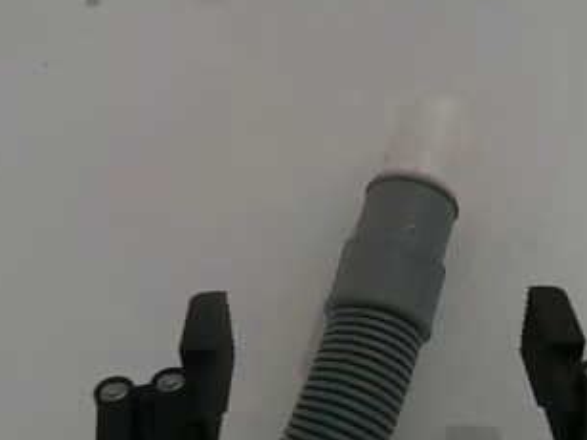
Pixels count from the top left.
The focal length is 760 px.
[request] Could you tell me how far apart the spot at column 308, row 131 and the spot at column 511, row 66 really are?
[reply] 7.4 centimeters
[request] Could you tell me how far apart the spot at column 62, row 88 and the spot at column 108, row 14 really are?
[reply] 4.1 centimeters
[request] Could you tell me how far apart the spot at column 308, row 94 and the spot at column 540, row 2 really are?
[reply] 9.6 centimeters
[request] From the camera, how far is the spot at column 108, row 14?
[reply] 27.7 centimeters
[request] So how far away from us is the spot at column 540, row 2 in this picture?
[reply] 26.8 centimeters
